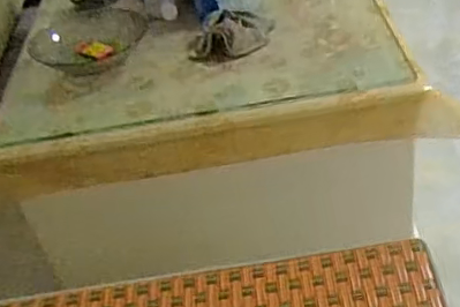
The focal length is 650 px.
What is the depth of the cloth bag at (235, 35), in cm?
126.1
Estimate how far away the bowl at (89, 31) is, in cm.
127.6
